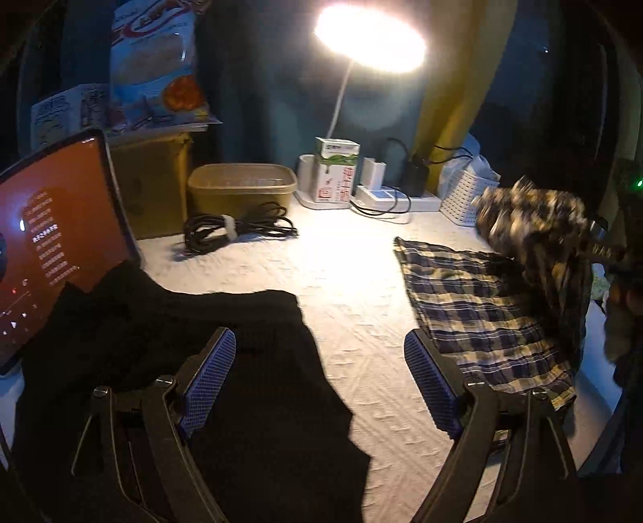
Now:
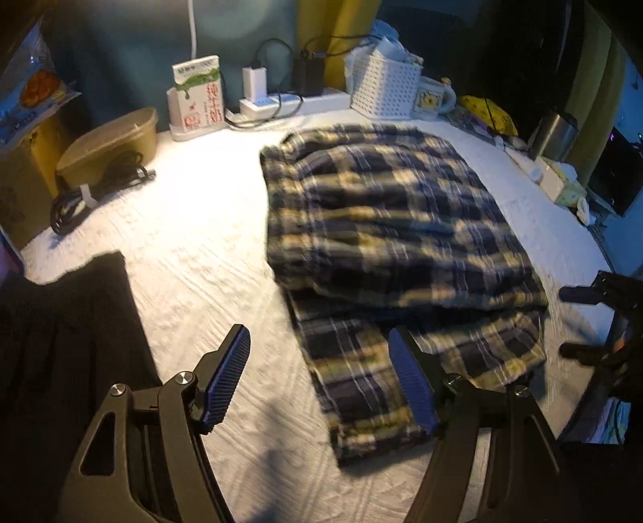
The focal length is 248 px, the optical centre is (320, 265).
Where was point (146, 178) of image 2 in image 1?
[290, 233]
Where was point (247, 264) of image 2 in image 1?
[399, 328]
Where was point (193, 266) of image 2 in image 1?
[358, 322]
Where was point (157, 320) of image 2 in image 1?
[331, 358]
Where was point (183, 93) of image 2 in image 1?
[325, 167]
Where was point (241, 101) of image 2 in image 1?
[359, 187]
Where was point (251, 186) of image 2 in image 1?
[389, 269]
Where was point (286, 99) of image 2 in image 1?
[398, 197]
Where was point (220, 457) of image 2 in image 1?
[384, 467]
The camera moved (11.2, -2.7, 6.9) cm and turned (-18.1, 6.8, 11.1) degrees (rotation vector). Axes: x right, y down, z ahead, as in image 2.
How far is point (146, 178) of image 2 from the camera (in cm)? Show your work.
Match in image 1: (290, 233)
Lens distortion: too large to triangulate
Depth by eye: about 23.4 cm
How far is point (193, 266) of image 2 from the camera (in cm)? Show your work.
Match in image 1: (358, 322)
Lens distortion: too large to triangulate
Depth by eye: about 17.8 cm
